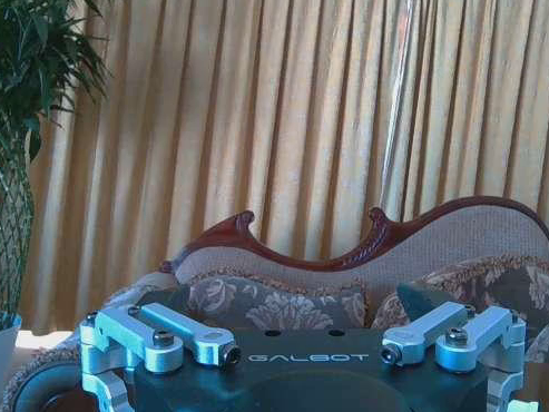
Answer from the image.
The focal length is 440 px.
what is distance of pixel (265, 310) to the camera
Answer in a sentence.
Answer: The distance between the lens and pixel (265, 310) is 1.63 m.
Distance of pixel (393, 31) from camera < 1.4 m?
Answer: no
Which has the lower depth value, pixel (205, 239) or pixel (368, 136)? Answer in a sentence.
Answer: In the depth comparison of pixel (205, 239) and pixel (368, 136), the closer one is pixel (205, 239).
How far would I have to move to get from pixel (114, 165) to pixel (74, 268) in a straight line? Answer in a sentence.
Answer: Pixel (74, 268) lies at a distance from pixel (114, 165) of about 0.61 m.
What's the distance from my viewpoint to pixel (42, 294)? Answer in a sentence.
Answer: Along the camera's viewing axis, pixel (42, 294) is 2.41 m out.
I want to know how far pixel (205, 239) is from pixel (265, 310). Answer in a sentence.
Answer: The estimated distance from pixel (265, 310) to pixel (205, 239) is 0.44 m.
